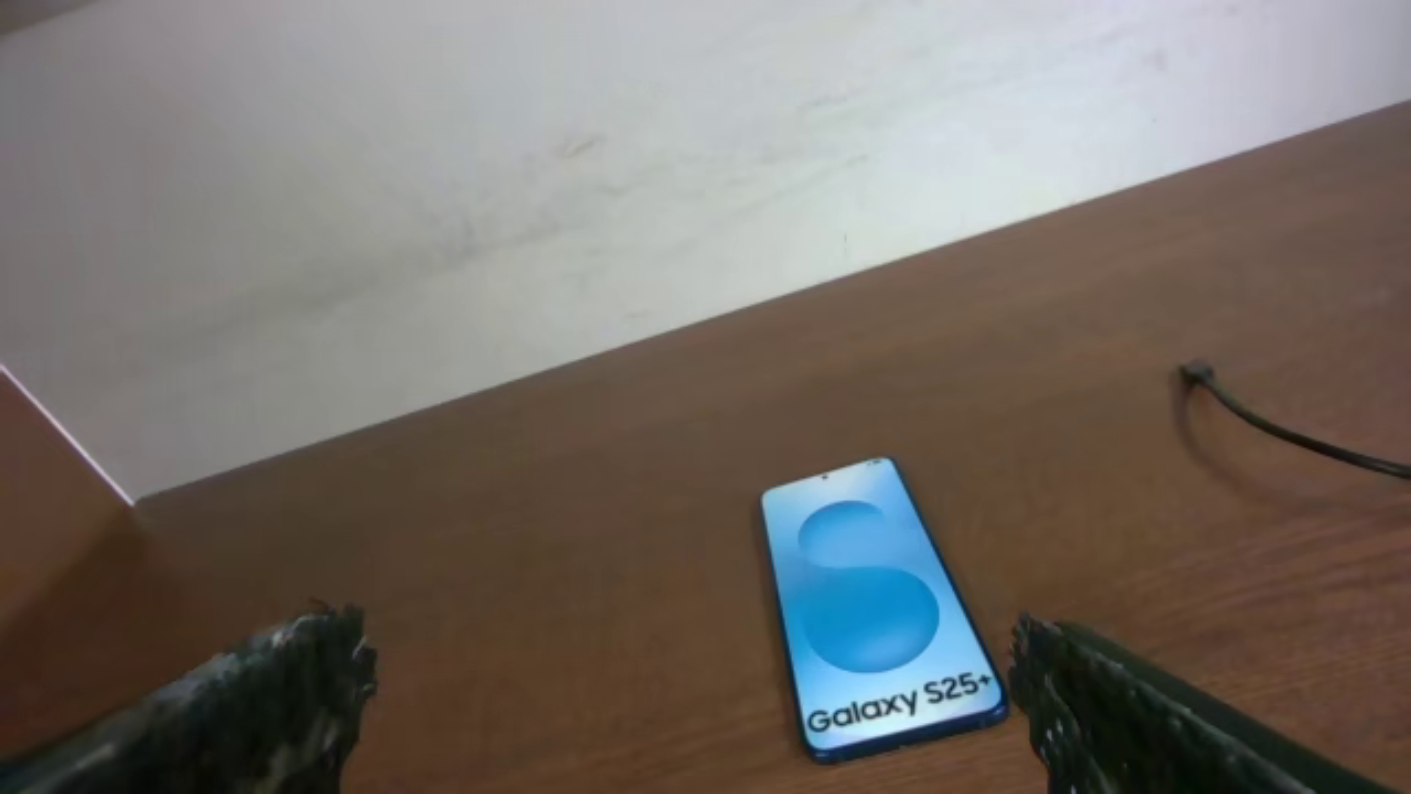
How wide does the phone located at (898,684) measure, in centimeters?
Probably around 7.6 centimeters.
